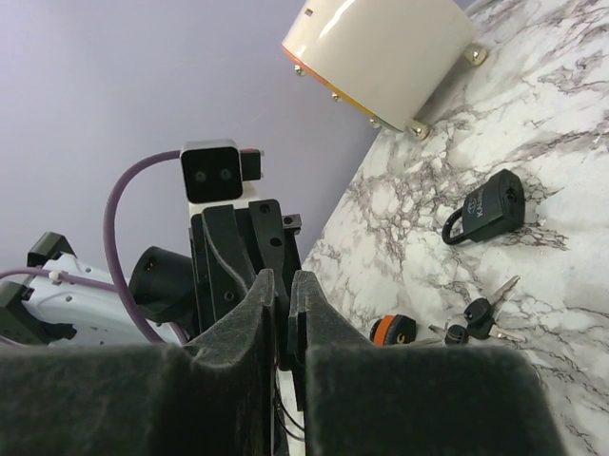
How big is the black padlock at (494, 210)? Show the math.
Actual span ≈ 8.3 cm
Edge pixels: (451, 244), (523, 188)
Apparent span = √((523 - 451)² + (244 - 188)²) = 91 px
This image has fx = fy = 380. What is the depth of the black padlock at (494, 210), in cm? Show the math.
Distance = focal length · actual span / apparent span = 380 · 8.3 / 91 = 34.7 cm
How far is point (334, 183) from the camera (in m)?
0.831
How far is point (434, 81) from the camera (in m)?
0.539
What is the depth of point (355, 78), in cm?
49.8
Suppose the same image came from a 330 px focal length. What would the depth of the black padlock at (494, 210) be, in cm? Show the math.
Distance = focal length · actual span / apparent span = 330 · 8.3 / 91 = 30.1 cm
